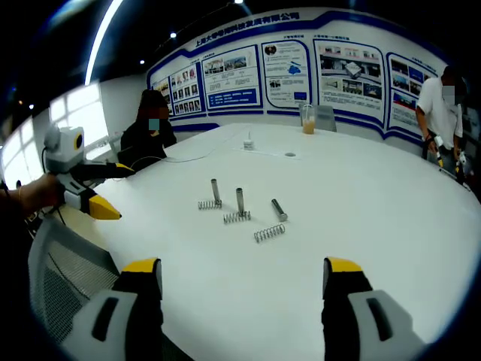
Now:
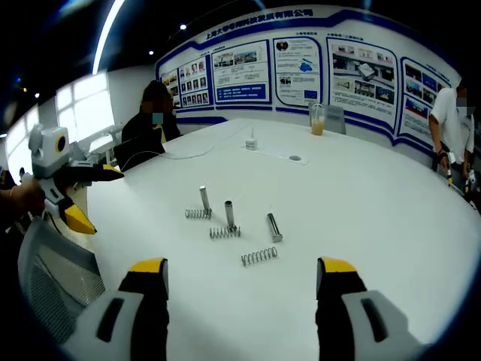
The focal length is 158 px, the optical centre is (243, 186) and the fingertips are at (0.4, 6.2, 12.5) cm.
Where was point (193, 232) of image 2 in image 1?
[206, 220]
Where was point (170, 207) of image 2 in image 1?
[180, 204]
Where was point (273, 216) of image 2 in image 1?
[276, 201]
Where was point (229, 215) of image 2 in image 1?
[240, 201]
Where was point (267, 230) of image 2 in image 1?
[273, 213]
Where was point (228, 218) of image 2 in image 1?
[239, 204]
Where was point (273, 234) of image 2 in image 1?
[278, 215]
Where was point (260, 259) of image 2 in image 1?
[270, 235]
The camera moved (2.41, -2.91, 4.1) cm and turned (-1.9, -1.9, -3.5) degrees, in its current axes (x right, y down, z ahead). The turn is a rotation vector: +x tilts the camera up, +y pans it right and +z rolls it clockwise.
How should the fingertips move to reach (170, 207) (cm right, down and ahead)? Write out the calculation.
In image 1: (180, 204)
Lens distortion: too large to triangulate
Depth by eye ≈ 32.1 cm
Right of the camera ≈ -16.2 cm
Down from the camera ≈ 4.8 cm
From the fingertips = (right, down, depth) − fingertips = (-16.2, 4.8, 32.1) − (0.4, 6.2, 12.5) = (-16.6, -1.4, 19.6) cm
Would the fingertips close on that exact spot? no
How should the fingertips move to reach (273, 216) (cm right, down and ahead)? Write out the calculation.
In image 1: (276, 201)
Lens distortion: small
Corrected for the turn = (276, 201) rotated by (1.9, 1.9, 3.5) degrees = (281, 198)
Shift in y = 198 − 216 = -18 px
Pixels from centre = 198 − 186 = 12 px
Depth = (focal length × move down − pixels from centre × move ahead) / shift = (158 × (-2.91) − 12 × 4.1) / (-18) = (-459.78 − 49.2) / (-18) = -508.98 / (-18) = 28.3 cm
Right of the camera ≈ 5.5 cm
Down from the camera ≈ 5.5 cm
From the fingertips = (right, down, depth) − fingertips = (5.5, 5.5, 28.3) − (0.4, 6.2, 12.5) = (5.1, -0.7, 15.8) cm
Would the fingertips close on that exact spot? no
